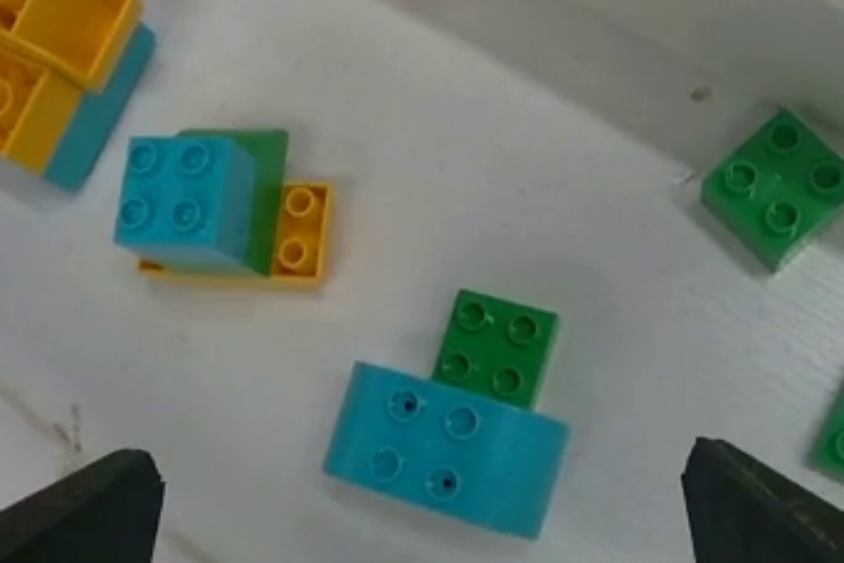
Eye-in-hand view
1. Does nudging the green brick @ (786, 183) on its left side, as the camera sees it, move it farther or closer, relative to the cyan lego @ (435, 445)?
farther
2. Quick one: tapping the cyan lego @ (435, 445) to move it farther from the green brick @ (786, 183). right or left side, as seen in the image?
right
